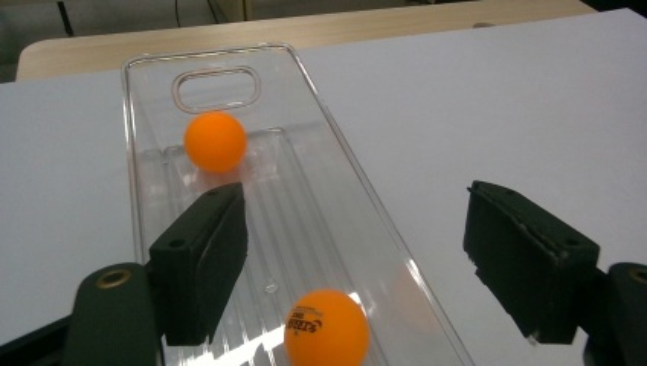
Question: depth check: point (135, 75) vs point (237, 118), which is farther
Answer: point (237, 118)

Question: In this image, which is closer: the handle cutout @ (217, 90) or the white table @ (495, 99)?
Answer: handle cutout

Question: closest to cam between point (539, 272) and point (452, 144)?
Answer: point (539, 272)

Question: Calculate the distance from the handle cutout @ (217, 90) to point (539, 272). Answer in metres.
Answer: 0.275

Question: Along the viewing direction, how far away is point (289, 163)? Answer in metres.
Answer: 0.249

